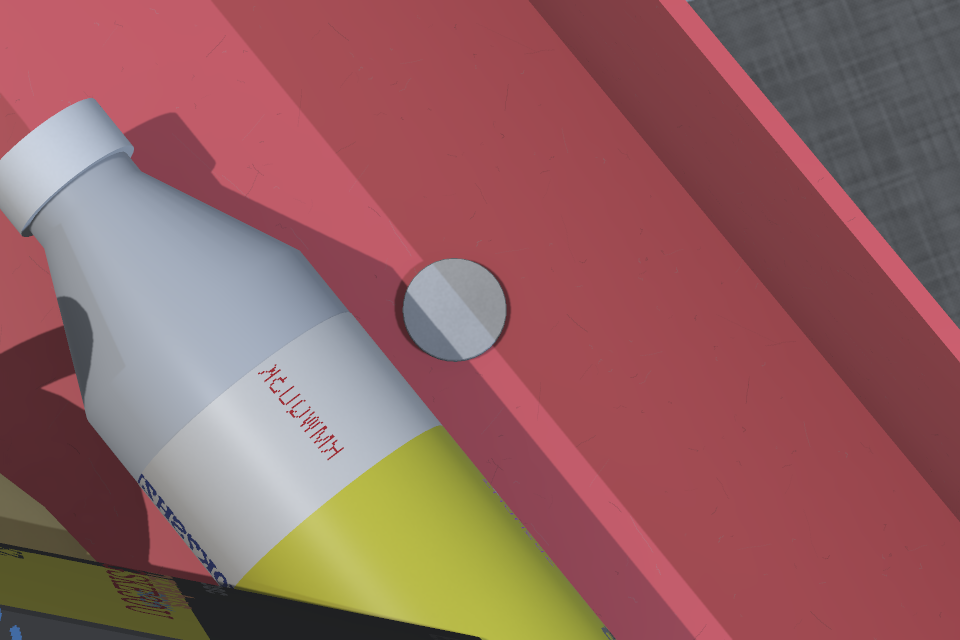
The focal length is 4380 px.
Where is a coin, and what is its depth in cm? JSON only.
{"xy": [454, 309], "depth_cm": 94.4}
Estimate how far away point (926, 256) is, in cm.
95.2
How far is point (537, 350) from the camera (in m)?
0.94
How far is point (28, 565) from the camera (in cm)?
83.7
